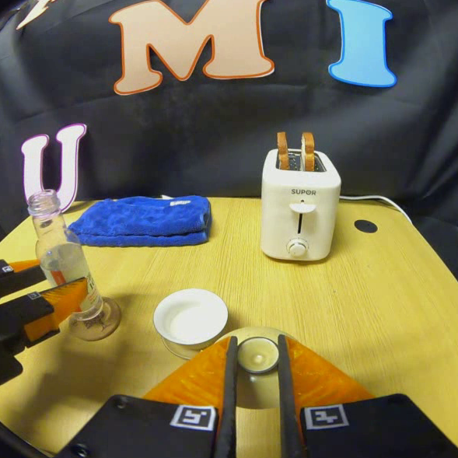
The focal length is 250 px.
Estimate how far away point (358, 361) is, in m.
0.257
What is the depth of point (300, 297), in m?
0.366
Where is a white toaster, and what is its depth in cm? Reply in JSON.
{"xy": [300, 193], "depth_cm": 35.9}
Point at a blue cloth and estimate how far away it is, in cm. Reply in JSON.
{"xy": [127, 222], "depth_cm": 52.1}
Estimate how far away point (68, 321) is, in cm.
29.2
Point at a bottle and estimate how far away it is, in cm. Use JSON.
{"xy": [92, 323], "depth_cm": 28.6}
